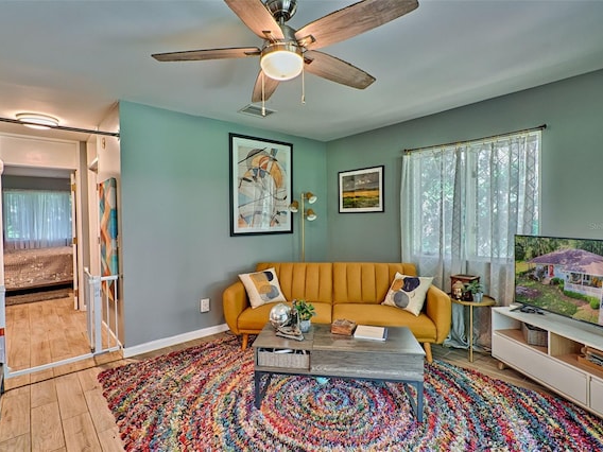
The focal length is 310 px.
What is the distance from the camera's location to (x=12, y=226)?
5.65 metres

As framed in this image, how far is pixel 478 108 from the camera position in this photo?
314 centimetres

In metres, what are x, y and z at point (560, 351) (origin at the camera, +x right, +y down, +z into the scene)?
(1.85, 0.91, 2.35)

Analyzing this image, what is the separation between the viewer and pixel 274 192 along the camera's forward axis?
13.3ft

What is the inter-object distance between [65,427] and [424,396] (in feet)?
7.92

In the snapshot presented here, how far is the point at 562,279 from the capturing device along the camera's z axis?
241 cm

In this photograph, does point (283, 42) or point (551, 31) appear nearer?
point (283, 42)

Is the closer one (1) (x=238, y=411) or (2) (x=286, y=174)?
(1) (x=238, y=411)

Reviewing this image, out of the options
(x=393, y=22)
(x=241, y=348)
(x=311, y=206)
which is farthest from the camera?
(x=311, y=206)

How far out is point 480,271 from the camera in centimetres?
316

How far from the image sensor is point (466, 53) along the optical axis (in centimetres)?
217

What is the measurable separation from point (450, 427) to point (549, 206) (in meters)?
1.97

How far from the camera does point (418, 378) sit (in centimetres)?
203

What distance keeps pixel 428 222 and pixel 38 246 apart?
693cm

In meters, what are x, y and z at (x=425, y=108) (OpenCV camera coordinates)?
(1.26, -1.20, 3.29)

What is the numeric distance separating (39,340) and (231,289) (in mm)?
2224

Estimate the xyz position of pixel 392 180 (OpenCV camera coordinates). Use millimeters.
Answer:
(1101, -552, 3896)

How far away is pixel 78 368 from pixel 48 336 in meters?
1.11

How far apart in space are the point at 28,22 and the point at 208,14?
101cm

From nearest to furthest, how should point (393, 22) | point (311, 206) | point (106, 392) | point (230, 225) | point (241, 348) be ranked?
point (393, 22), point (106, 392), point (241, 348), point (230, 225), point (311, 206)

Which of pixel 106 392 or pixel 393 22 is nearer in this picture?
pixel 393 22

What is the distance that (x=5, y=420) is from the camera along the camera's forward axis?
1969 mm

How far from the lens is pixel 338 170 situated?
14.9ft
